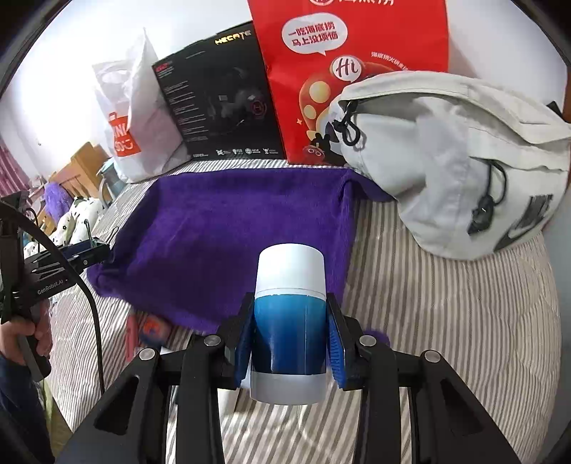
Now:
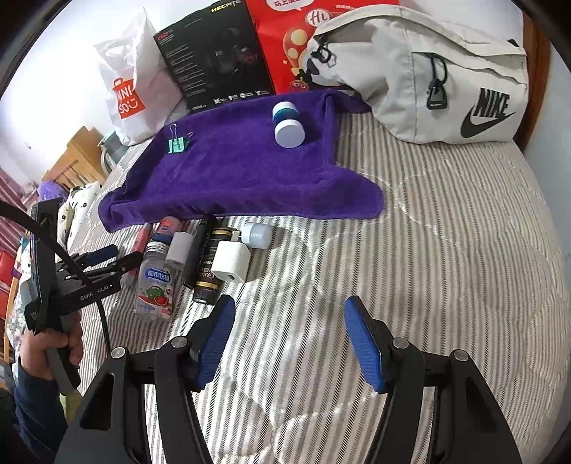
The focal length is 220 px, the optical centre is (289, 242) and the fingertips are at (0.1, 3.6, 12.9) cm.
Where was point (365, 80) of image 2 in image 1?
[399, 178]
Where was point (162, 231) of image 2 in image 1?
[149, 334]
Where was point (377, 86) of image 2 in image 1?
[411, 185]
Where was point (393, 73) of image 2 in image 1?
[438, 180]
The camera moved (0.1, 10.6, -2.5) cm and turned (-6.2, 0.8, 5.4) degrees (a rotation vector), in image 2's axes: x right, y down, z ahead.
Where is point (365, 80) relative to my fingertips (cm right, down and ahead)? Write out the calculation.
Match in image 1: (399, 178)
Lens distortion: too large to triangulate
Estimated depth ≈ 19.7 cm
Right of the camera ≈ 9.0 cm
Down from the camera ≈ -19.2 cm
Offset = (right, down, depth) - fingertips = (9.0, -19.2, 19.7) - (0.1, 3.6, 12.9) = (8.9, -22.8, 6.8) cm
Between the fingers? no
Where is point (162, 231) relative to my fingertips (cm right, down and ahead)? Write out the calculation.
Match in image 1: (149, 334)
Lens distortion: too large to triangulate
Estimated depth ≈ 22.1 cm
Right of the camera ≈ -14.6 cm
Down from the camera ≈ -1.3 cm
Offset = (right, down, depth) - fingertips = (-14.6, -1.3, 22.1) - (0.1, 3.6, 12.9) = (-14.7, -4.9, 9.2) cm
Between the fingers? no
